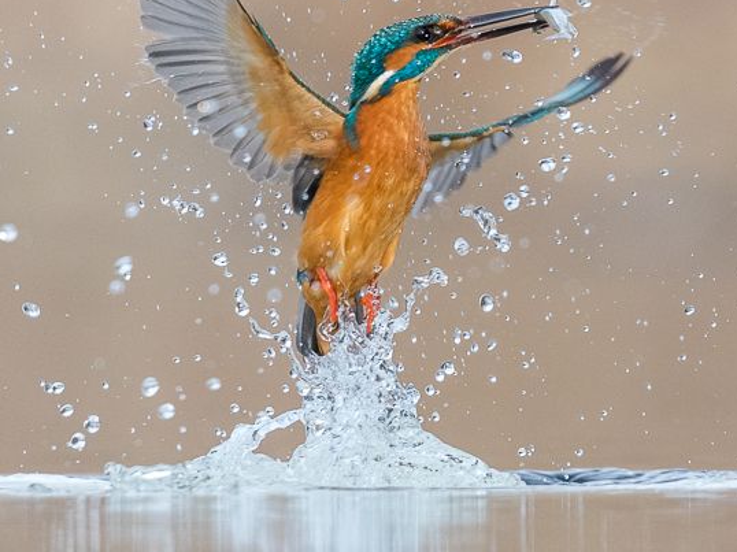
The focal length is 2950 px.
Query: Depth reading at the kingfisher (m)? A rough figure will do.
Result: ~0.88 m
